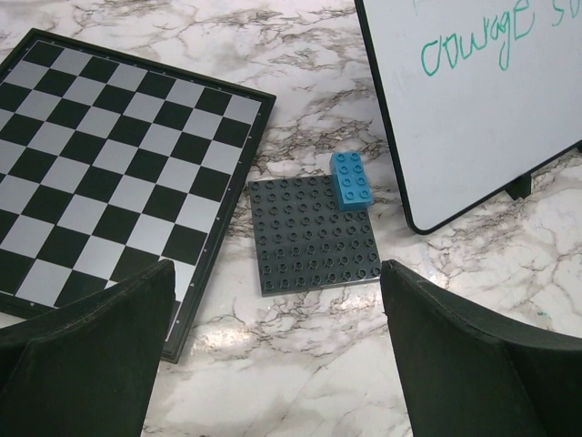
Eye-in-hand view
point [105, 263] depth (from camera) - 0.332 m
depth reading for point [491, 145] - 0.384 m
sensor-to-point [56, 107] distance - 0.396 m
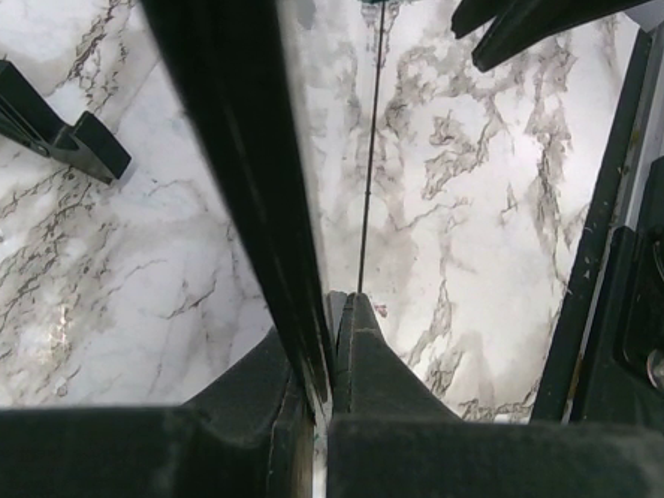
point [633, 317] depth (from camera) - 0.383 m
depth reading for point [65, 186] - 0.267 m
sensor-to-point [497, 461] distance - 0.031 m
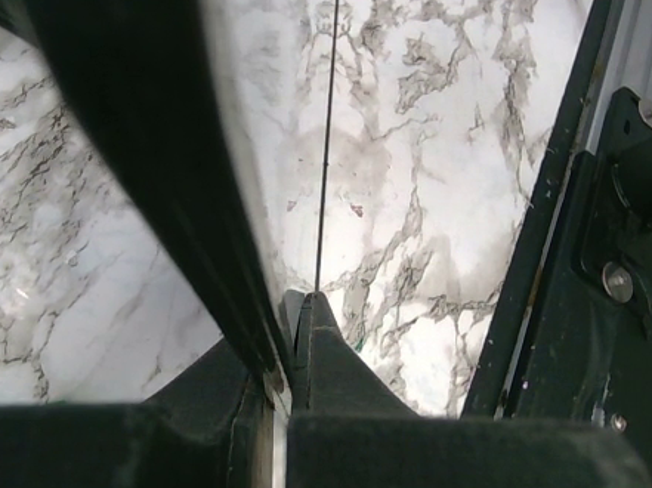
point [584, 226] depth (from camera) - 0.419 m
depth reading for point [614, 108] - 0.481 m
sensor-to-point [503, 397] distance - 0.353 m
